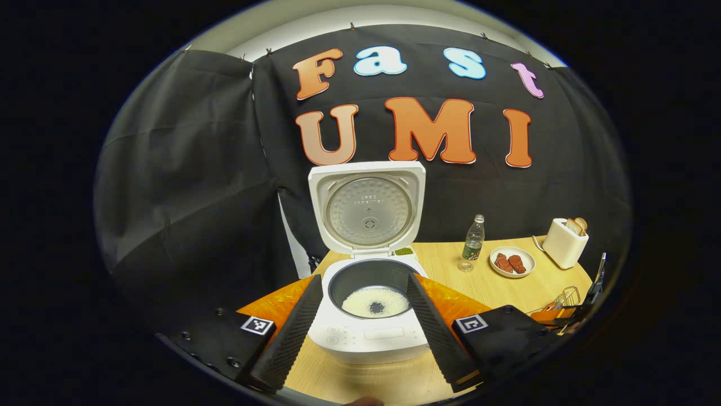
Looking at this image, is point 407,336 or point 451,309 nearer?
point 451,309

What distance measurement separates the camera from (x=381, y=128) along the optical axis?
2.229 feet

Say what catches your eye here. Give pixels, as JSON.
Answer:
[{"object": "cooker", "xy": [372, 339]}]

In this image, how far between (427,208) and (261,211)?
82.8cm

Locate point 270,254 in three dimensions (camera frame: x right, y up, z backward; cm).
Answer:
(-52.8, -31.7, -92.0)

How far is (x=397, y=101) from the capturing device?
0.61 meters

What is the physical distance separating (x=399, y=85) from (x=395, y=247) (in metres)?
0.70

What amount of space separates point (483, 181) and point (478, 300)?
1.713 feet

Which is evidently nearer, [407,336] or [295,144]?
[407,336]

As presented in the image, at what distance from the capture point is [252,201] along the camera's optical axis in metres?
0.79

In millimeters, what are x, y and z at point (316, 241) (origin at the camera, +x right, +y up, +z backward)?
(-290, -267, -1140)

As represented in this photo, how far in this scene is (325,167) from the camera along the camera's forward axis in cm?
35.8

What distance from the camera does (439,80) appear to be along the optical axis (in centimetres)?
51.7

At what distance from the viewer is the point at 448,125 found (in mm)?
579

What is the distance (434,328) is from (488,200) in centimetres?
76.6

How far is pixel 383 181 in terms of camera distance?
360 millimetres

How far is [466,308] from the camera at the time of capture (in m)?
0.08

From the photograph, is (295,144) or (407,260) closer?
(407,260)
